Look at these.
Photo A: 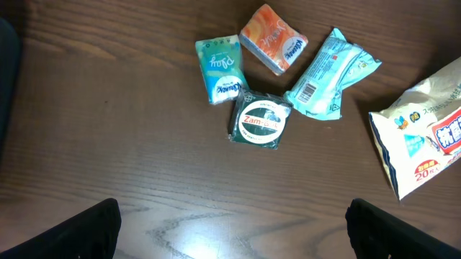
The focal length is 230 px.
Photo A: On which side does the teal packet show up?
Right.
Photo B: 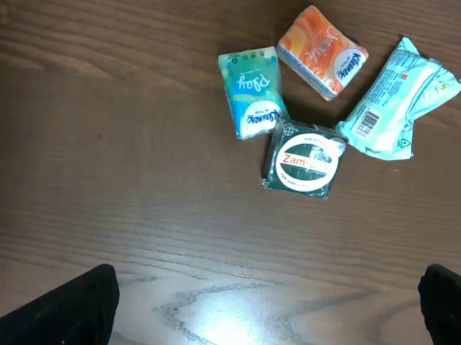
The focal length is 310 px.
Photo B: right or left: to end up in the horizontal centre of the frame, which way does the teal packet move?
Left.
